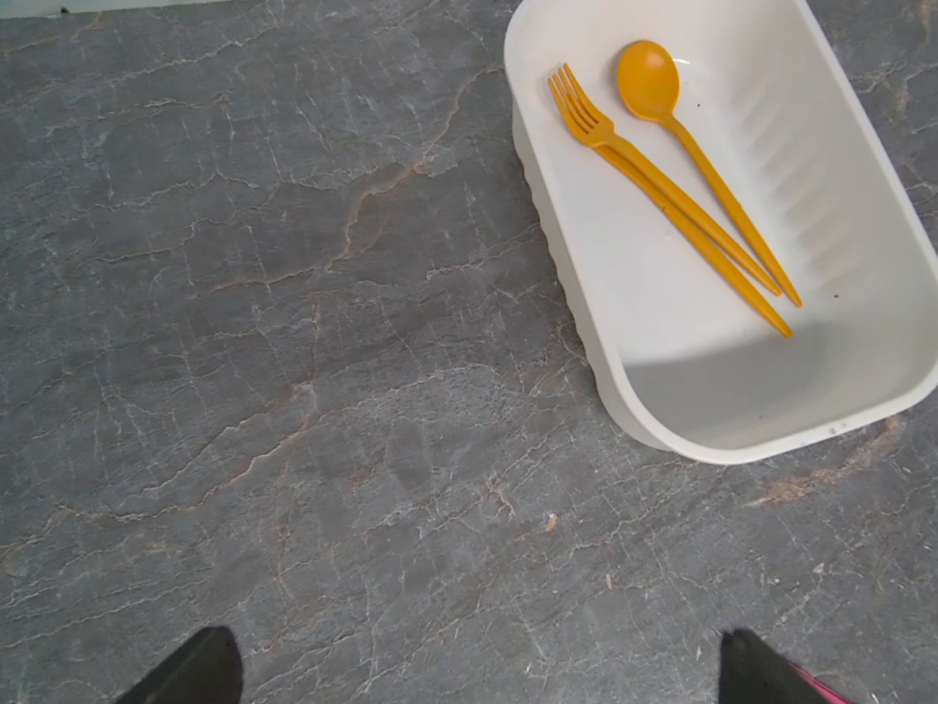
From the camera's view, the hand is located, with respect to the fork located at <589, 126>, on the left.
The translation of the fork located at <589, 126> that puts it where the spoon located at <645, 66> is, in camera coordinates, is 3.3 centimeters to the right, 3.3 centimeters up and 0.3 centimeters back.
